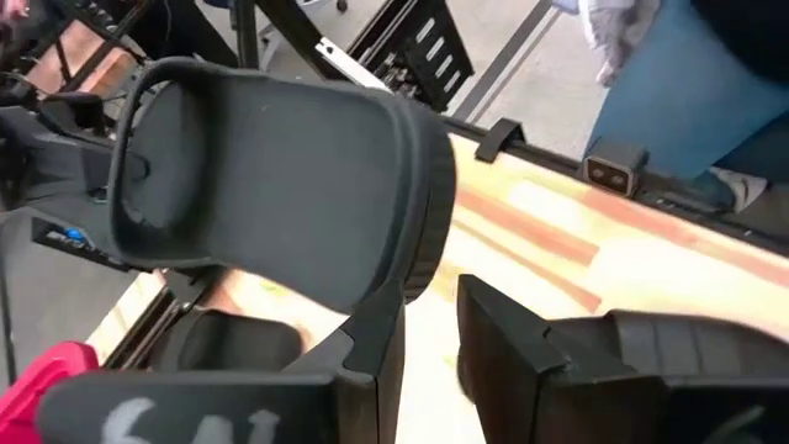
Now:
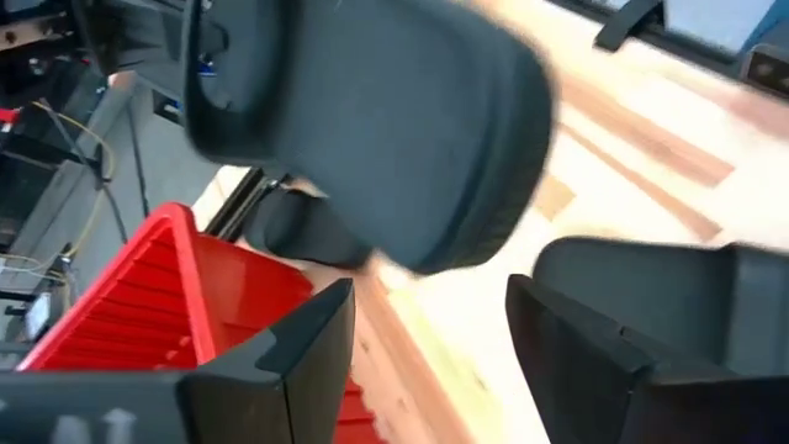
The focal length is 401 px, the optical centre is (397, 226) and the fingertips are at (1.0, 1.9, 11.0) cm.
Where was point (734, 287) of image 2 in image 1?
[620, 347]
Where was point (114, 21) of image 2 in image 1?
[24, 159]
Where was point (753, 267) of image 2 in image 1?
[628, 326]
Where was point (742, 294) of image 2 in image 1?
[625, 350]
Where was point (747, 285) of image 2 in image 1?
[627, 342]
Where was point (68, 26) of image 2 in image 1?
out of view
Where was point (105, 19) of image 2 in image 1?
[17, 156]
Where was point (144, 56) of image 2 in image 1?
[57, 188]
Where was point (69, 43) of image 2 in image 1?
out of view
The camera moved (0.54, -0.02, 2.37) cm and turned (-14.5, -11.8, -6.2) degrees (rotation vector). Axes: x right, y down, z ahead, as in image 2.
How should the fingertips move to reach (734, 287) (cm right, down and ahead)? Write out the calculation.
Match in image 1: (620, 347)
Lens distortion: small, but the point shifts too little to triangulate reliably
Estimated depth ~ 25.1 cm
Right of the camera ~ 21.4 cm
Down from the camera ~ 3.9 cm
Offset = (right, down, depth) - fingertips = (21.4, 3.9, 25.1) - (1.0, 1.9, 11.0) = (20.4, 2.0, 14.1) cm
If I closed now, would that point be between the fingertips? no
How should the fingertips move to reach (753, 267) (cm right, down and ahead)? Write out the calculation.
Match in image 1: (628, 326)
Lens distortion: small, but the point shifts too little to triangulate reliably
Estimated depth ~ 24.4 cm
Right of the camera ~ 22.1 cm
Down from the camera ~ 2.5 cm
Offset = (right, down, depth) - fingertips = (22.1, 2.5, 24.4) - (1.0, 1.9, 11.0) = (21.1, 0.6, 13.4) cm
If I closed now, would that point be between the fingertips? no
